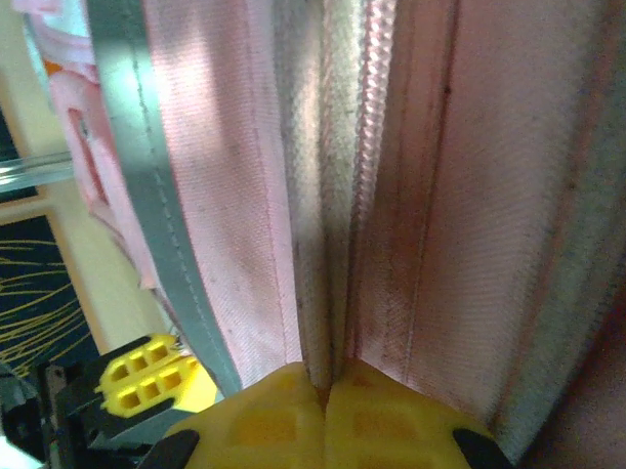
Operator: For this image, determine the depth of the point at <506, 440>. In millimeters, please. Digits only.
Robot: 78
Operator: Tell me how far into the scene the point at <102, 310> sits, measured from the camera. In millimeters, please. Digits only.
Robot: 756
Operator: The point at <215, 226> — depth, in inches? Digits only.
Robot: 4.6
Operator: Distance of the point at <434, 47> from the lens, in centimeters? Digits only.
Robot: 6.2
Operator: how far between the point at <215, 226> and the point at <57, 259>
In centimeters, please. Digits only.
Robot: 79.5
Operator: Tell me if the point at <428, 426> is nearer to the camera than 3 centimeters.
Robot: No
